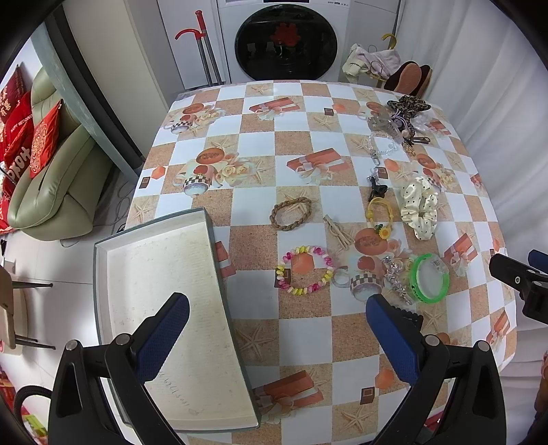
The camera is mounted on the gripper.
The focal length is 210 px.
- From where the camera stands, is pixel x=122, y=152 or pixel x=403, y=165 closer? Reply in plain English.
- The nearer one is pixel x=403, y=165.
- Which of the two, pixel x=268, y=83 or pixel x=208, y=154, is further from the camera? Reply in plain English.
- It would be pixel x=268, y=83.
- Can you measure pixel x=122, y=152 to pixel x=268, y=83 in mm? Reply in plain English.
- About 828mm, straight-line.
